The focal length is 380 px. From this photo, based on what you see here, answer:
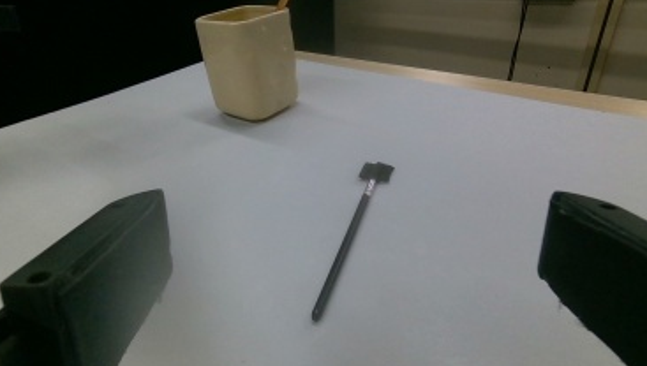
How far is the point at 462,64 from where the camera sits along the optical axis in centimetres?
149.9

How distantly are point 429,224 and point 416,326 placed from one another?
0.273 ft

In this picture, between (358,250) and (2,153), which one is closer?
(358,250)

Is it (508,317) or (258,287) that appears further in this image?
(258,287)

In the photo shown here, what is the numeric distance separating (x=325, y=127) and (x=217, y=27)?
0.487 ft

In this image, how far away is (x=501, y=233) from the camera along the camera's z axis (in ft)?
0.83

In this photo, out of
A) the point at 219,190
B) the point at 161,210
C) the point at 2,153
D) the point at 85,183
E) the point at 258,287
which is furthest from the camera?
the point at 2,153

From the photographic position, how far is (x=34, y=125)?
48.7cm

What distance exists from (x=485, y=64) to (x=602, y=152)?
1267mm

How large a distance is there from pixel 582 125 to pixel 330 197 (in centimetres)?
25.3

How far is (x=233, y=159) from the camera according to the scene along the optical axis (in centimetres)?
36.9

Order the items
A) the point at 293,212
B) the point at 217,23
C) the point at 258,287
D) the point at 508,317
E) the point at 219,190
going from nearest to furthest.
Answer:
the point at 508,317 → the point at 258,287 → the point at 293,212 → the point at 219,190 → the point at 217,23

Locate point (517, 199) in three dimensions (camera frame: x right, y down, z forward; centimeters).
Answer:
(14.1, 1.2, 28.1)

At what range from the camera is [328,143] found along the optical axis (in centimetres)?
37.8

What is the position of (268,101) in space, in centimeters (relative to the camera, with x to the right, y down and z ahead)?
(-6.1, -9.1, 42.2)

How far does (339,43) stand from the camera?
1774 mm

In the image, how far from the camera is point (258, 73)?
15.73 inches

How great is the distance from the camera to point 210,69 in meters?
0.42

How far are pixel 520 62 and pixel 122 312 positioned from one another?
5.166 feet

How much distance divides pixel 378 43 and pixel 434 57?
26.0 centimetres

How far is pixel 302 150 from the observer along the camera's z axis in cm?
37.0

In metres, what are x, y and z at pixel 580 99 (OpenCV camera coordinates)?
(0.304, -0.099, 0.453)
